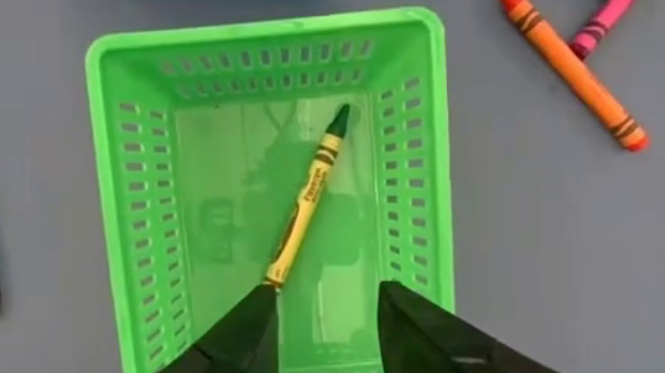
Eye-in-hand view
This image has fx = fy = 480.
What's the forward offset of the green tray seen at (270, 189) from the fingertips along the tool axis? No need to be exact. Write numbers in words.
eleven centimetres
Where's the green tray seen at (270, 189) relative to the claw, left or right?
left
